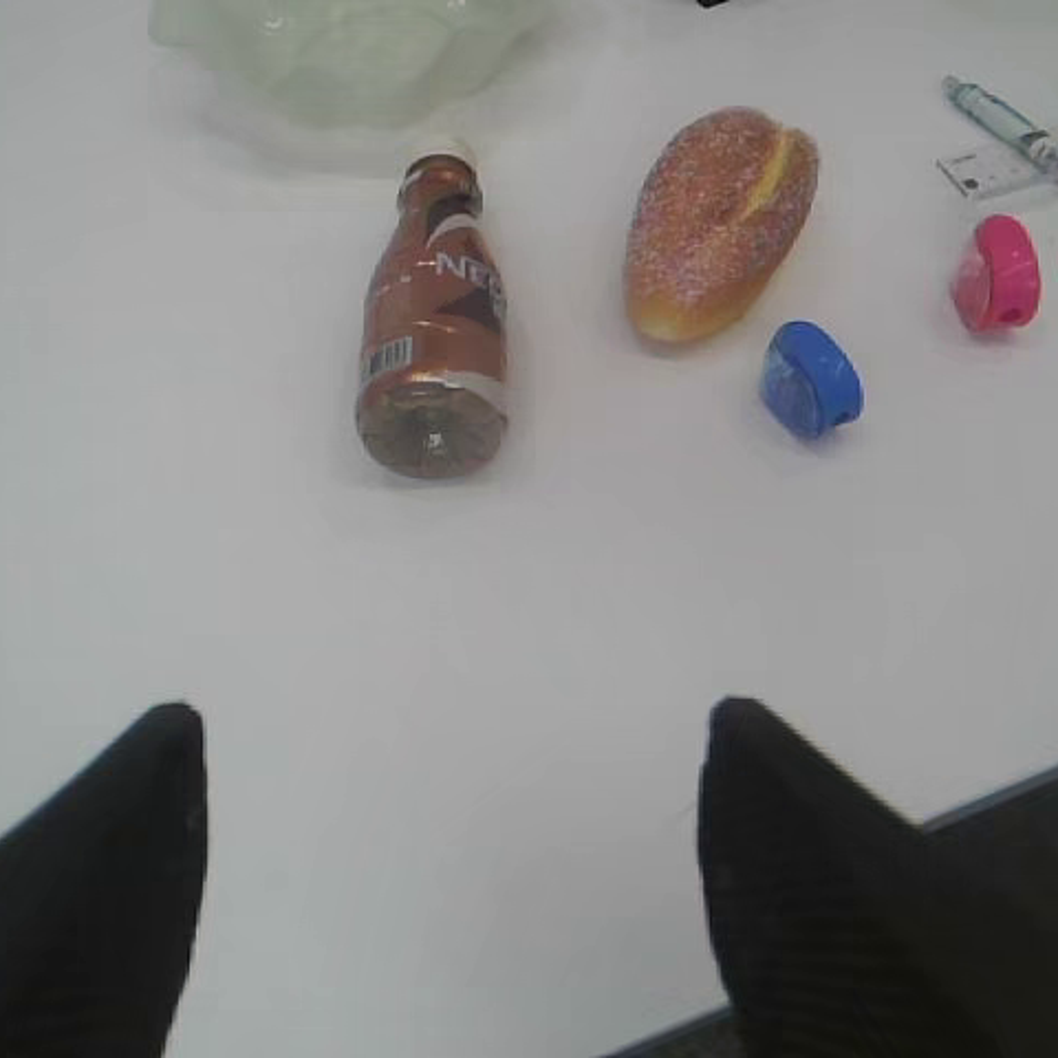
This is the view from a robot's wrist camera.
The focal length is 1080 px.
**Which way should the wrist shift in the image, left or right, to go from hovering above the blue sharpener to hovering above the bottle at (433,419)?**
left

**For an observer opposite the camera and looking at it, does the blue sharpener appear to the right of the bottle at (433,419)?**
no

